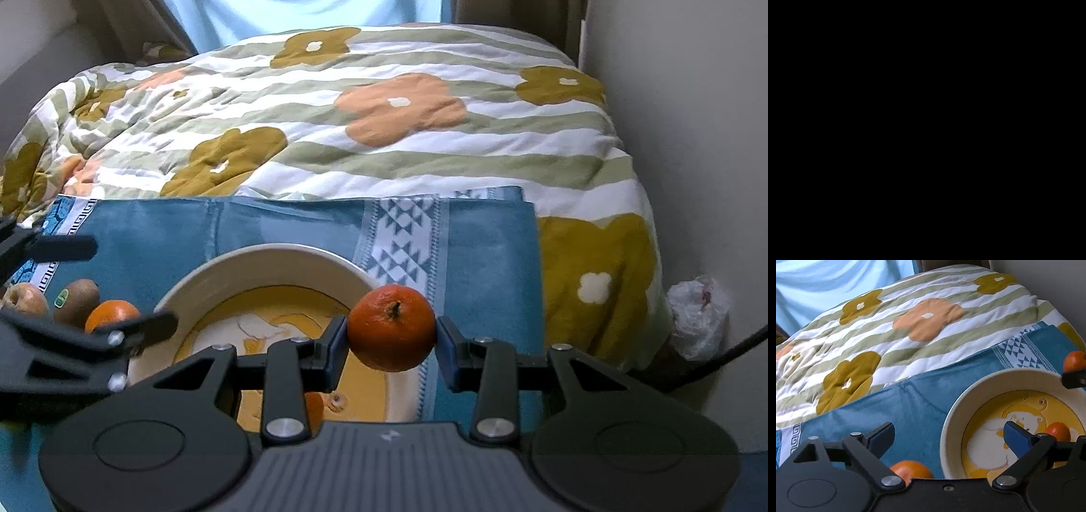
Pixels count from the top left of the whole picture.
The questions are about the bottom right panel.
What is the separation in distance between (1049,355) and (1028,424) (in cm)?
14.0

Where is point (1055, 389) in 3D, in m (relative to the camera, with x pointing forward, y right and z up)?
(0.231, 0.172, -0.007)

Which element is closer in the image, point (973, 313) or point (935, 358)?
point (935, 358)

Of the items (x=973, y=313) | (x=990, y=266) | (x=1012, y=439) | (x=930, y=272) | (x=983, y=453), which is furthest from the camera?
(x=990, y=266)

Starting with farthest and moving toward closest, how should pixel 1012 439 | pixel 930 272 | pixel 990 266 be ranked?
1. pixel 990 266
2. pixel 930 272
3. pixel 1012 439

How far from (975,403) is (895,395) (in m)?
0.134

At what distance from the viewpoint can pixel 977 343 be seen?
62.8 cm

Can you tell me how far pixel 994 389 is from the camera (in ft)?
0.840

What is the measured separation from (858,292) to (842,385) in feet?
3.328

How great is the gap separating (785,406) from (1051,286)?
4.649 feet

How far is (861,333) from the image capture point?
0.833m

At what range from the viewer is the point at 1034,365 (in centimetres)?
28.8

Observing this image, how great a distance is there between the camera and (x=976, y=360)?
324 millimetres

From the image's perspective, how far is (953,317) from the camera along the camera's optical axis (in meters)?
0.746

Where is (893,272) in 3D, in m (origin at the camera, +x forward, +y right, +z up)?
(1.330, -0.311, 0.880)

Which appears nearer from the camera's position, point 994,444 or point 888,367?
point 994,444

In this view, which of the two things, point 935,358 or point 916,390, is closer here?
point 916,390

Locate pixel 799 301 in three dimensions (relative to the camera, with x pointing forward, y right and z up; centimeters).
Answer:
(119.5, -108.2, 65.6)

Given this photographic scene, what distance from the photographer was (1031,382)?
24.6 cm

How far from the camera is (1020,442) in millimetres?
112

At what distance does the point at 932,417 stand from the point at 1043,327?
11.06 inches

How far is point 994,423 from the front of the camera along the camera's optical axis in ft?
0.789

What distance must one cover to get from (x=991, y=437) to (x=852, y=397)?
51.0 centimetres
